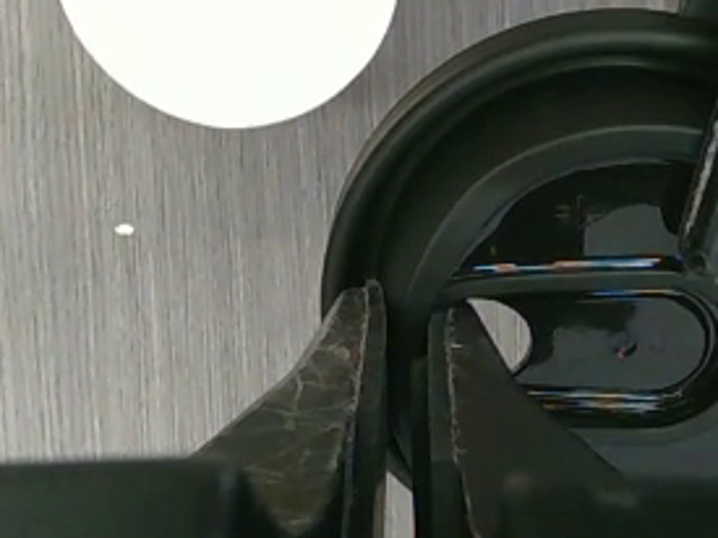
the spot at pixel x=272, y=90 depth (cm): 26.6
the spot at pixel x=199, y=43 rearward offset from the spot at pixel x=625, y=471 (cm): 10.4
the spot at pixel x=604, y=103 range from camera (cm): 13.8
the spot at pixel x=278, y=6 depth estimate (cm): 26.3
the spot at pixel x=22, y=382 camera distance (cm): 34.7
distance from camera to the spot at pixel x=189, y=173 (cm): 35.3
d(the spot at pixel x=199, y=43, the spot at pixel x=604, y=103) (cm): 14.6
